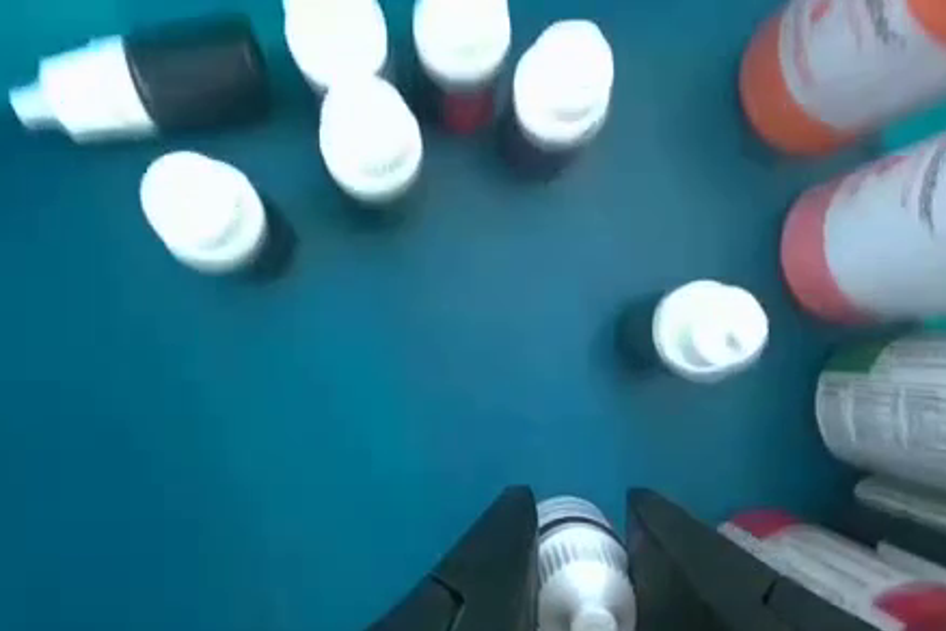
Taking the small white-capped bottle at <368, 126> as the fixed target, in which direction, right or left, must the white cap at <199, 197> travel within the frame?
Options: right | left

right

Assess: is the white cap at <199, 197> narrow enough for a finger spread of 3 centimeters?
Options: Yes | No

Yes

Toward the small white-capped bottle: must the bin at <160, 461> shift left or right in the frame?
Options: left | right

right

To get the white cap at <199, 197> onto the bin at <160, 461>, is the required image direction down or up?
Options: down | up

down

